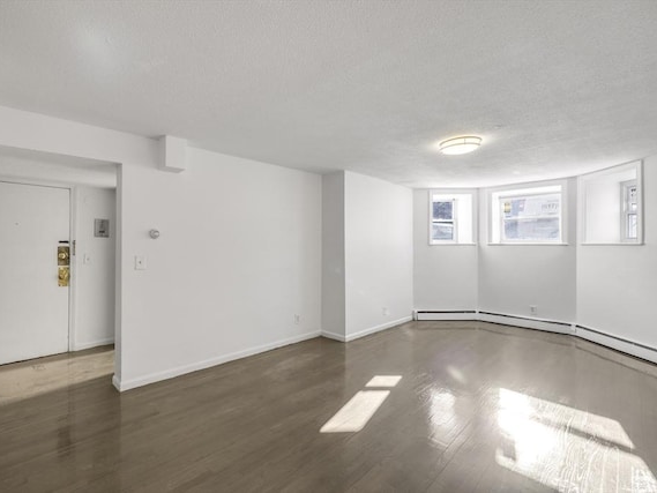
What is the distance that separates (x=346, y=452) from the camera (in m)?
2.21

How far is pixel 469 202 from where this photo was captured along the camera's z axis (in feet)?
20.6

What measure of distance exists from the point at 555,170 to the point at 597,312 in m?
2.08

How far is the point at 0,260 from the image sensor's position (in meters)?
3.72

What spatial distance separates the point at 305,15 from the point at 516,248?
546cm

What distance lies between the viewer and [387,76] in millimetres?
2107

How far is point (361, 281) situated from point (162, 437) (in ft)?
10.6

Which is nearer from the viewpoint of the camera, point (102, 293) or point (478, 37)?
point (478, 37)

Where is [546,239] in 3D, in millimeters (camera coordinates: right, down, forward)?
(3515, -111, 5633)

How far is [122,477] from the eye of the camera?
6.29 ft

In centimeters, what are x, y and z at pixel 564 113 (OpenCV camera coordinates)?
(183, -103, 272)

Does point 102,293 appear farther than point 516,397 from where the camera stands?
Yes

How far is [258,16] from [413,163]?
3090mm

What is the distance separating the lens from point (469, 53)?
187cm

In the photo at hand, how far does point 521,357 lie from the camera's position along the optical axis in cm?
418

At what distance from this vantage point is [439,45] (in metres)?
1.79

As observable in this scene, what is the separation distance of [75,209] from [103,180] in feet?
2.03

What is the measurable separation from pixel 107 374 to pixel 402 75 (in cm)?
389

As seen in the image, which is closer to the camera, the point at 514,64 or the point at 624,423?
the point at 514,64

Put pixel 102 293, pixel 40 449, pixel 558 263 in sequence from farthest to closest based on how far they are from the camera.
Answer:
pixel 558 263 → pixel 102 293 → pixel 40 449

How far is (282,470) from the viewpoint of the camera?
2024 mm

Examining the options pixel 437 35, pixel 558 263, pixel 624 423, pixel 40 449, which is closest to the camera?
pixel 437 35

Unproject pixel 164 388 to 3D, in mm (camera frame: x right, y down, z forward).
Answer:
(-1539, 1331, 3135)
